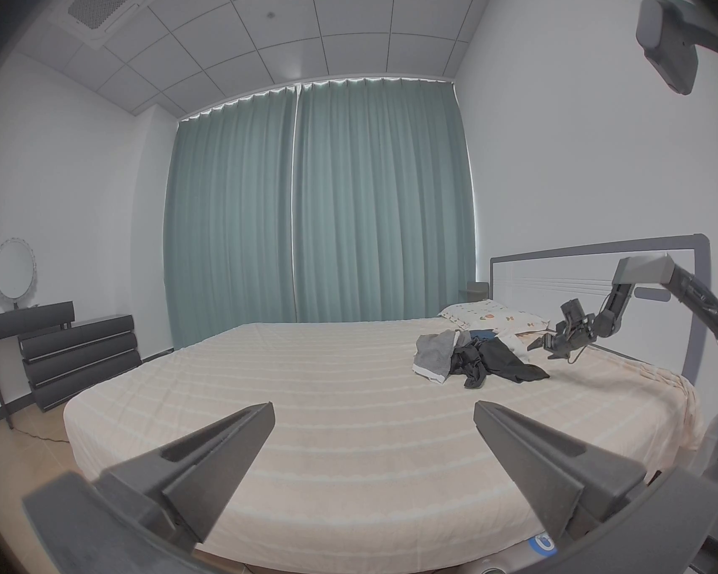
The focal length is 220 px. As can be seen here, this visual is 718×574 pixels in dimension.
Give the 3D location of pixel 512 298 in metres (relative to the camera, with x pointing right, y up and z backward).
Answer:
(1.031, -0.068, -1.268)

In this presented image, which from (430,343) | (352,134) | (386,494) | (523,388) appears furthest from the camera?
(352,134)

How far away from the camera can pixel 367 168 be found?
1.89 metres

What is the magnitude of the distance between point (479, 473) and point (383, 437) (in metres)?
0.20

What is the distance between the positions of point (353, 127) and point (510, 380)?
233.7 cm

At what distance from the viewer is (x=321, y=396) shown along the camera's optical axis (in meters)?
0.58

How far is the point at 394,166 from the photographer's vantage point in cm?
188.0

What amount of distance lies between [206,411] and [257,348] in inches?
22.52

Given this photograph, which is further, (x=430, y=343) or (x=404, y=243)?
(x=404, y=243)

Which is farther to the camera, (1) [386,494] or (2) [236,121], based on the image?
(2) [236,121]

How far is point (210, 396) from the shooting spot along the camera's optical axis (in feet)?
1.80

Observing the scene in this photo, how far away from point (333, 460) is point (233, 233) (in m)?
2.22

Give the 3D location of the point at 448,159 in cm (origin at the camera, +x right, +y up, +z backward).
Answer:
(85.0, 125.4, -185.2)

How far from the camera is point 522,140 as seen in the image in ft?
3.34

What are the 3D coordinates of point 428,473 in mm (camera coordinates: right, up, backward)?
(114, -318, -285)

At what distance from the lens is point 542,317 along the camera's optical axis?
967 mm

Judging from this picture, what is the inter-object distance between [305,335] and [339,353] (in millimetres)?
404

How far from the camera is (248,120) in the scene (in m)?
1.92

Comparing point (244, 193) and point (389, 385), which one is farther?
point (244, 193)

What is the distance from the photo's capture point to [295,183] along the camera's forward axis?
1.93 m

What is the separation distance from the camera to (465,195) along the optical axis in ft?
6.12

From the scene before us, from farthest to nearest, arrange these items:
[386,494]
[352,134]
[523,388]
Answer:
[352,134] → [523,388] → [386,494]

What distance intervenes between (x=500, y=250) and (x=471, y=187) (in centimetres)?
78.9
